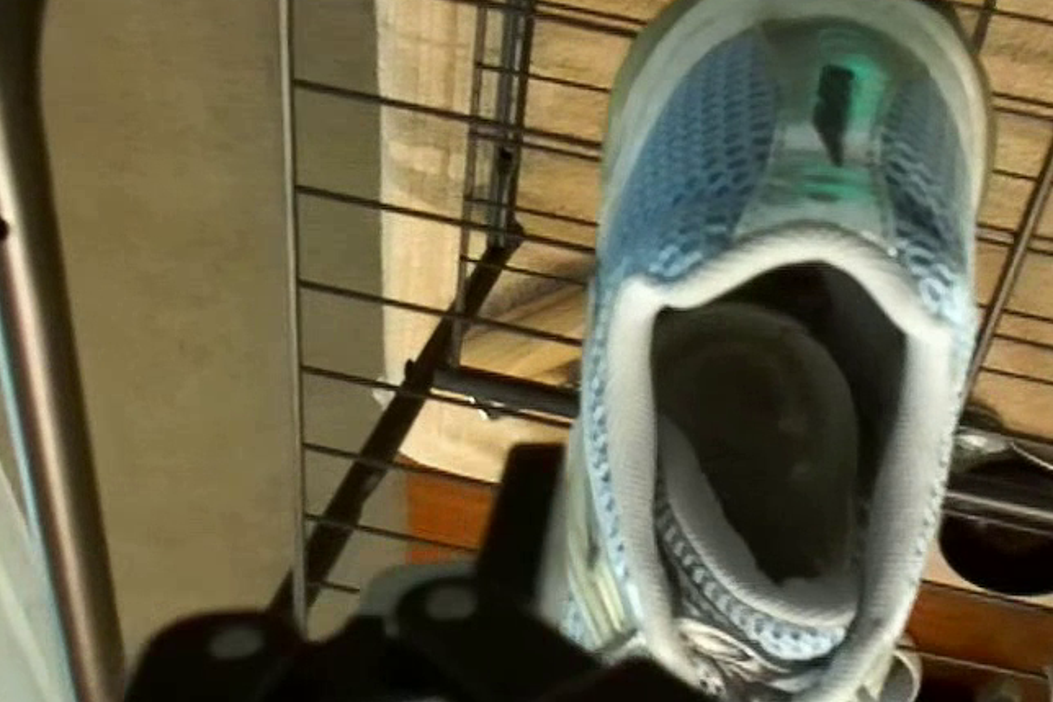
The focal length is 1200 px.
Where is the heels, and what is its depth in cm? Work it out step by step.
Position in the image: (828, 95)
Endpoints: (589, 331), (963, 384)
Apparent size = sqrt((963 - 589)^2 + (384 - 331)^2) = 378 px
Actual size: about 6.8 cm
Distance from the camera = focal length * actual size / apparent size = 1200 * 6.8 / 378 = 21.6 cm
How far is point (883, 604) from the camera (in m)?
0.229
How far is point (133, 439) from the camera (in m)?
1.923
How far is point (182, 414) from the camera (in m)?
1.871
